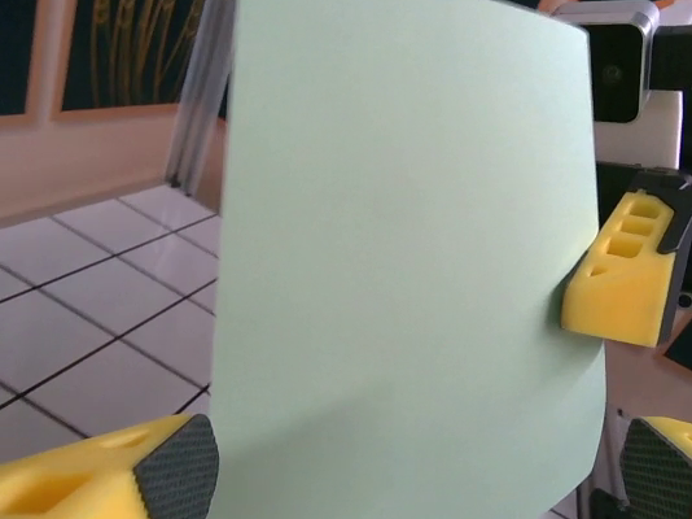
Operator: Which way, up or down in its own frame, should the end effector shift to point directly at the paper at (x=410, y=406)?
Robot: down
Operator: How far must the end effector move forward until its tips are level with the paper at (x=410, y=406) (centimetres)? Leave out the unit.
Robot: 3.7
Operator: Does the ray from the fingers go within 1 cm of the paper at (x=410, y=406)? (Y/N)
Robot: N
